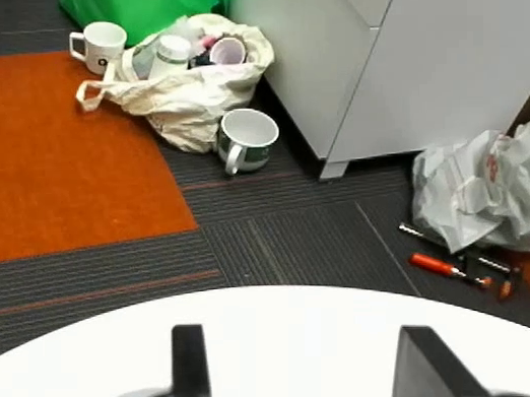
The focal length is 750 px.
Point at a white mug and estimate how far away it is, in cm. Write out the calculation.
Location: (102, 41)
Edges: (82, 61), (113, 23)
Size in the image = √((113 - 82)² + (61 - 23)²) = 49 px
True size ≈ 10.4 cm
Distance from the camera = focal length · true size / size in the image = 750 · 10.4 / 49 = 159.2 cm
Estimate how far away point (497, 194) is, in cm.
140.7
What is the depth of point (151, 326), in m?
0.383
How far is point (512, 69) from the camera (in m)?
1.435
